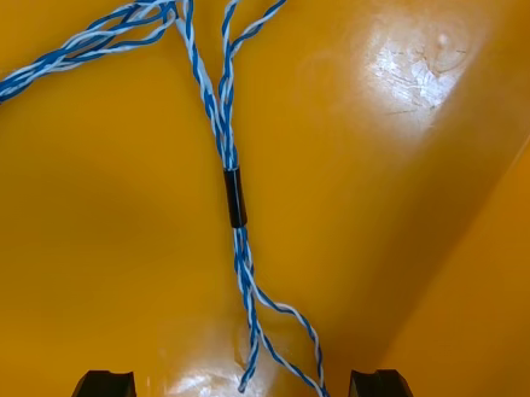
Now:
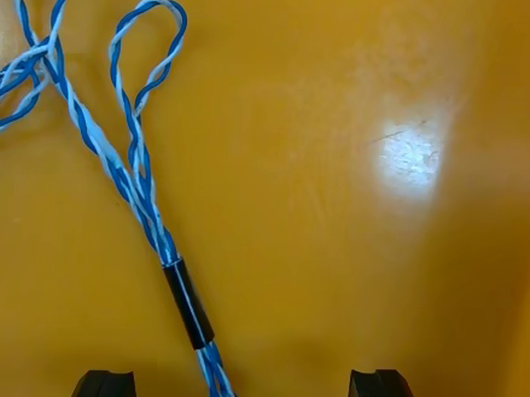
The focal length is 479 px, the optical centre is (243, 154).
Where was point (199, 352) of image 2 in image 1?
[235, 230]
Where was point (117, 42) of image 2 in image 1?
[233, 5]
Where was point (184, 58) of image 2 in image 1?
[275, 20]
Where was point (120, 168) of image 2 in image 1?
[210, 94]
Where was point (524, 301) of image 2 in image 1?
[459, 245]
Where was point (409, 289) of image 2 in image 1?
[386, 220]
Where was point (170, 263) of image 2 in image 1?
[231, 168]
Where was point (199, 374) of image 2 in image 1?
[231, 243]
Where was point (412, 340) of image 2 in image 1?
[376, 253]
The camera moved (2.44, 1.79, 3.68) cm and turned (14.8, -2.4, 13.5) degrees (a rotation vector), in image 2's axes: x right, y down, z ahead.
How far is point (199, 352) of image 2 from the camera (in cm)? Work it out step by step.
Match in image 1: (235, 230)
Lens distortion: small
Corrected for the turn = (235, 230) rotated by (-14.8, 2.4, -13.5) degrees = (290, 362)
Parallax in x = 290 - 199 = 91 px
Pixels from centre = 290 - 243 = 47 px
Depth = (focal length * move right - pixels from centre * move ahead) / parallax = (479 * 2.44 - 47 * 3.68) / 91 = (1168.76 - 172.96) / 91 = 995.8 / 91 = 10.9 cm
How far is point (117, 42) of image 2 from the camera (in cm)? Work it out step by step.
Match in image 1: (233, 5)
Lens distortion: small
Corrected for the turn = (233, 5) rotated by (-14.8, 2.4, -13.5) degrees = (234, 136)
Parallax in x = 234 - 117 = 117 px
Pixels from centre = 234 - 243 = -9 px
Depth = (focal length * move right - pixels from centre * move ahead) / parallax = (479 * 2.44 - (-9) * 3.68) / 117 = (1168.76 - (-33.12)) / 117 = 1201.88 / 117 = 10.3 cm
